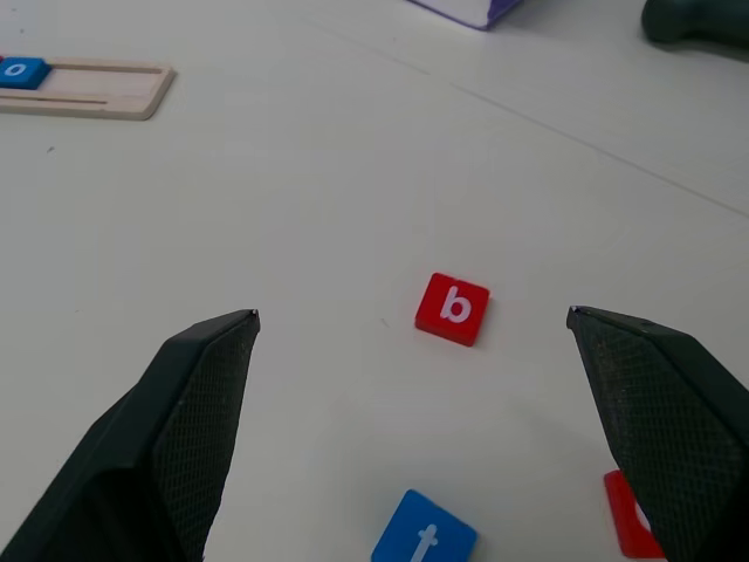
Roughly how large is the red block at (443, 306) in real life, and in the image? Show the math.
True size ≈ 2.9 cm
Endpoints: (422, 299), (482, 319)
Apparent size = √((482 − 422)² + (319 − 299)²) = 63 px
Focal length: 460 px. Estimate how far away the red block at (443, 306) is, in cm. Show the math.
Distance from the camera = focal length × true size / apparent size = 460 × 2.9 / 63 = 21.2 cm
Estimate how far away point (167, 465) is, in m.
0.061
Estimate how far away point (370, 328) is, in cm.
20.9
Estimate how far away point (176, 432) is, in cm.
6.3
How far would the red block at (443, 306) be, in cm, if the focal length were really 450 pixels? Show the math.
Distance from the camera = focal length × true size / apparent size = 450 × 2.9 / 63 = 20.7 cm
